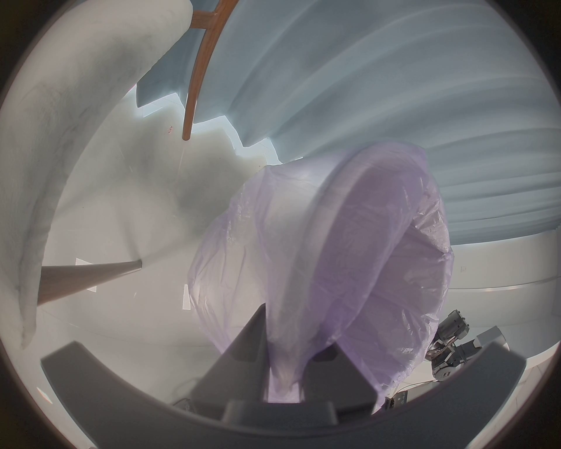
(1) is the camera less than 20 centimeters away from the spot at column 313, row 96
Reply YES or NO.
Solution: NO
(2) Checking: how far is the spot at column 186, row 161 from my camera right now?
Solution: The spot at column 186, row 161 sits about 41.3 centimeters away.
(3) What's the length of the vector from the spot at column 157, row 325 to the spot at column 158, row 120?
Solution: Close to 64.3 centimeters.
